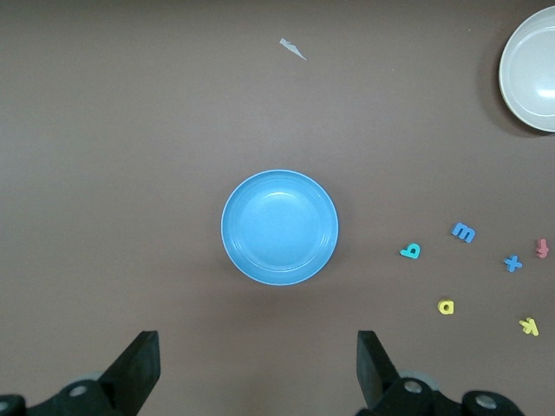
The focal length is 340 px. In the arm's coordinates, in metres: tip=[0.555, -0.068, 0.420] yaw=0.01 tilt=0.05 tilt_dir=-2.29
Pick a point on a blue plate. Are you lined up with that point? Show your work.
Blue plate: pixel (280, 224)
Spot straight below the gripper: (281, 218)
Gap right in the image ≈ -0.003 m
Gap up in the image ≈ -0.012 m
Image right, in the arm's axes = (cos(yaw), sin(yaw)) = (cos(0.01), sin(0.01)) = (1.000, 0.010)
Image up, in the arm's axes = (-sin(yaw), cos(yaw)) = (-0.010, 1.000)
Move = gap right × image right + gap up × image up = -0.003 × (1.000, 0.010) + (-0.012) × (-0.010, 1.000) = (-0.003, -0.012) m
Target = tip + move = (0.555, -0.068) + (-0.003, -0.012) = (0.552, -0.080) m
Length of the move = √((-0.003)² + (-0.012)²) = 0.012 m
Lined up (within 0.02 m)? 0.012 < 0.02, so yes
